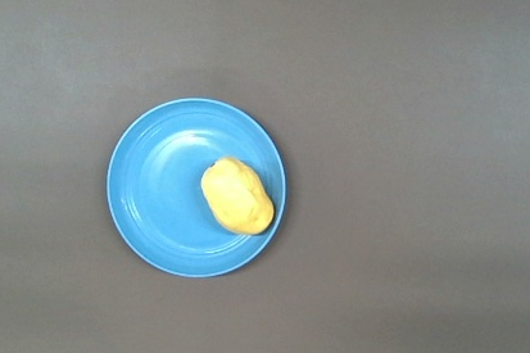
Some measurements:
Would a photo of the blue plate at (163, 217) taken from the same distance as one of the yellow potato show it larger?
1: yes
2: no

1

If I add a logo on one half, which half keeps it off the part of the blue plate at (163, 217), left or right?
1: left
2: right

2

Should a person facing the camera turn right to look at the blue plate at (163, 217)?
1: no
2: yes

2

